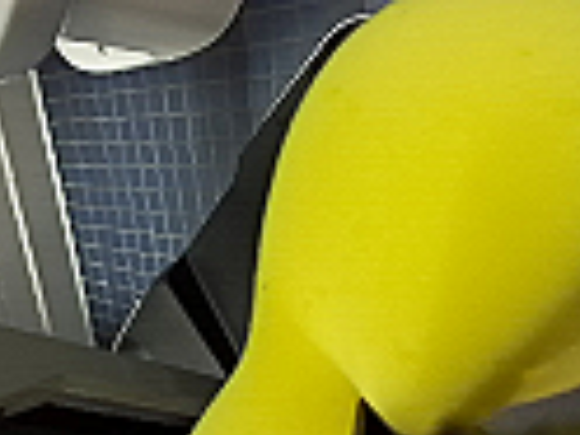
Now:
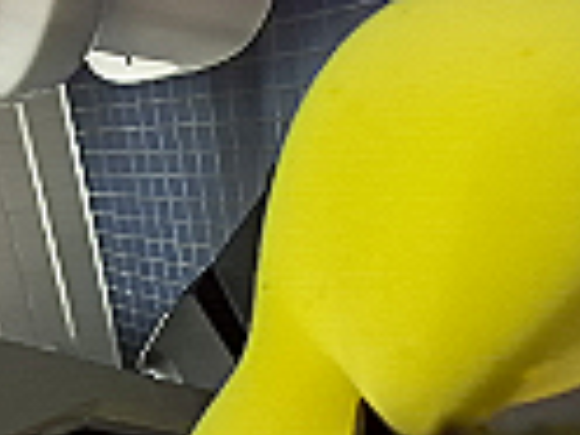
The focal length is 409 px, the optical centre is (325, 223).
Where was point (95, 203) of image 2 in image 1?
[68, 194]
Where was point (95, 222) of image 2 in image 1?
[68, 212]
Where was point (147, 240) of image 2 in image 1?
[122, 231]
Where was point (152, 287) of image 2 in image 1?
[127, 278]
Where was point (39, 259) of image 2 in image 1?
[11, 248]
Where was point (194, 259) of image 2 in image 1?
[170, 250]
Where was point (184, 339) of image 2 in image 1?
[158, 325]
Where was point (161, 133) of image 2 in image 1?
[133, 124]
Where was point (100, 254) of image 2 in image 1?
[73, 244]
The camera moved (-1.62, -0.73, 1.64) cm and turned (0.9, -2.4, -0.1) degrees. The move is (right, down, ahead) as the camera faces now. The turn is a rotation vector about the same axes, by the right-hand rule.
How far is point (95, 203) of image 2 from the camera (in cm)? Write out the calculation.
In image 1: (68, 194)
Lens distortion: small
With the camera's turn undone = (68, 194) rotated by (-0.9, 2.4, 0.1) degrees = (92, 201)
Shift in x = 92 - 95 = -3 px, too small to triangulate
Depth by eye ~ 110.0 cm
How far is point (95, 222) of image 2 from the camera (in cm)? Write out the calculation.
In image 1: (68, 212)
Lens distortion: small
With the camera's turn undone = (68, 212) rotated by (-0.9, 2.4, 0.1) degrees = (91, 218)
Shift in x = 91 - 95 = -4 px, too small to triangulate
Depth by eye ~ 112.3 cm
